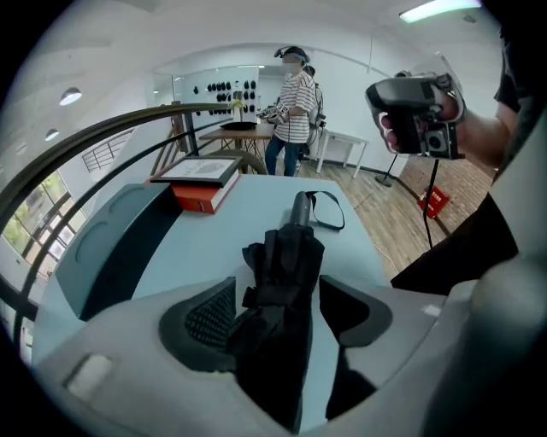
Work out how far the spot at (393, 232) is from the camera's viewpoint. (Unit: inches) 49.1 in
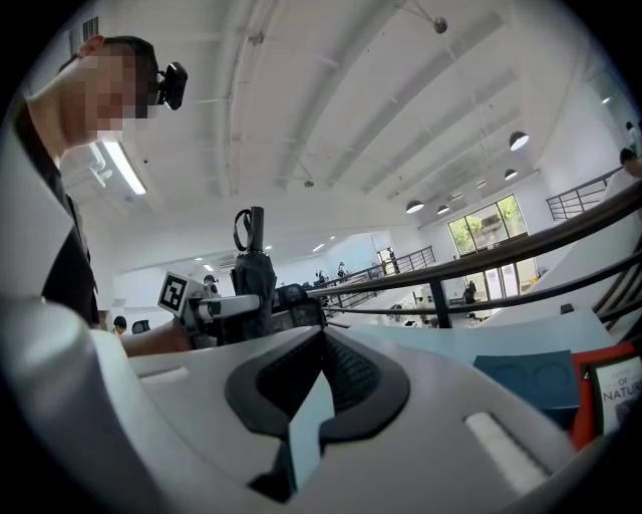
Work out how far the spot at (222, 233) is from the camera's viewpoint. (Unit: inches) 128.4 in
